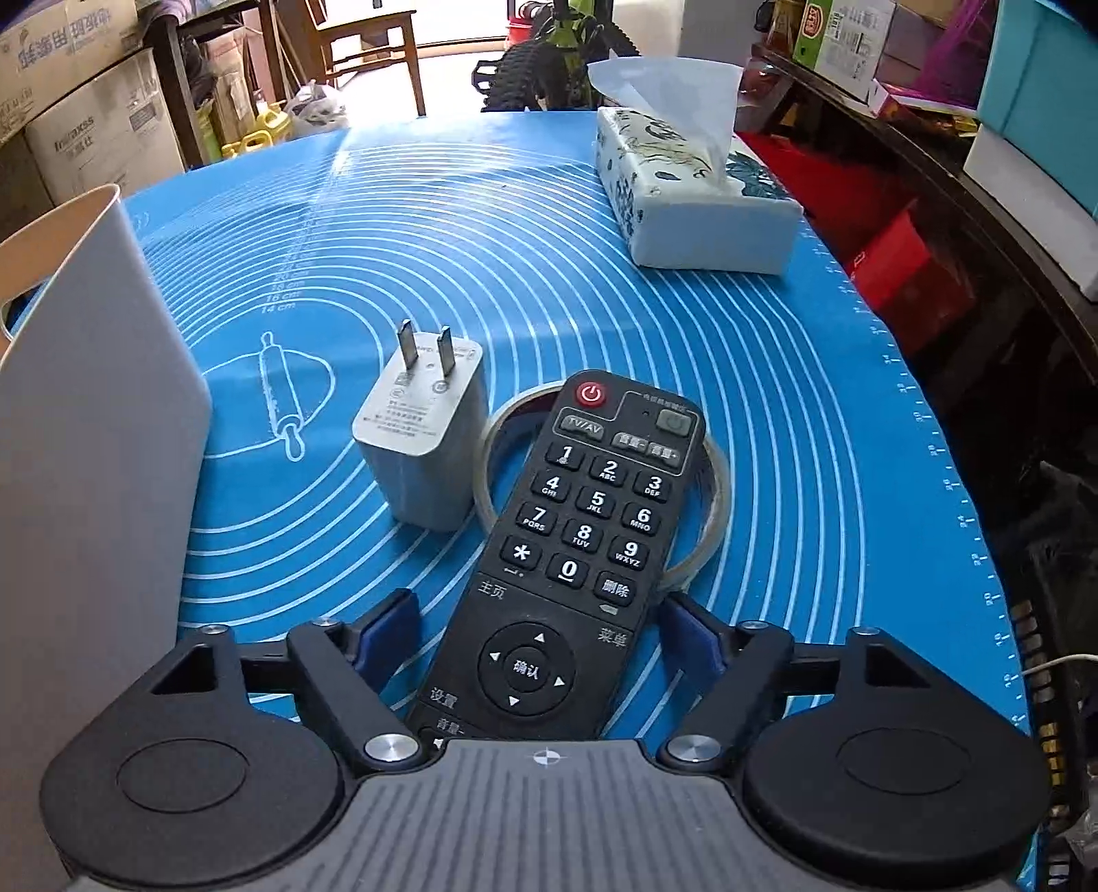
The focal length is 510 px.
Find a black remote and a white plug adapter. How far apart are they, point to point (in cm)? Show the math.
Black remote: at (535, 648), depth ≈ 12.8 cm
White plug adapter: at (417, 429), depth ≈ 13.6 cm
Offset across the image ≈ 6.6 cm
Depth offset = 13.6 - 12.8 = 0.8 cm
Straight-line distance = √(offset across the image² + depth offset²) = √(6.6² + 0.8²) = 6.6 cm
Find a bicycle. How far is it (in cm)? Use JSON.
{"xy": [543, 73], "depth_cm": 46.6}
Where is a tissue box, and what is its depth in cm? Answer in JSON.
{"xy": [680, 218], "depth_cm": 22.0}
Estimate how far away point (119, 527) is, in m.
0.111
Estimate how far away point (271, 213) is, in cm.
29.0
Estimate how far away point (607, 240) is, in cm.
26.3
